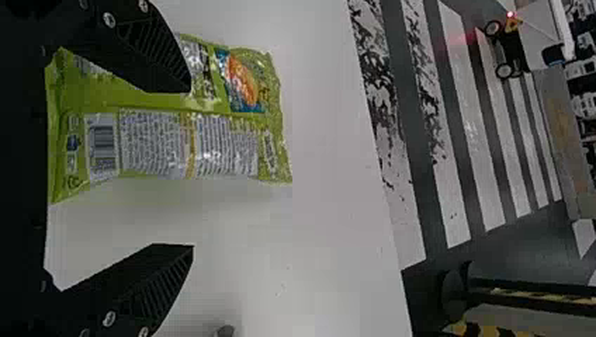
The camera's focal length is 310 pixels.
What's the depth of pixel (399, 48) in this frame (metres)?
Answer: Approximately 2.262 metres
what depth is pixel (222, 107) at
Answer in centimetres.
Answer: Approximately 29.5 centimetres
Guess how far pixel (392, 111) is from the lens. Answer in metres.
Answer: Approximately 2.037 metres
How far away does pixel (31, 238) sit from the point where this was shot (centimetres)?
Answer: Approximately 10.1 centimetres
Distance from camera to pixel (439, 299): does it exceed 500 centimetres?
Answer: No
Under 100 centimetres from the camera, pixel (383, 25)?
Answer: No
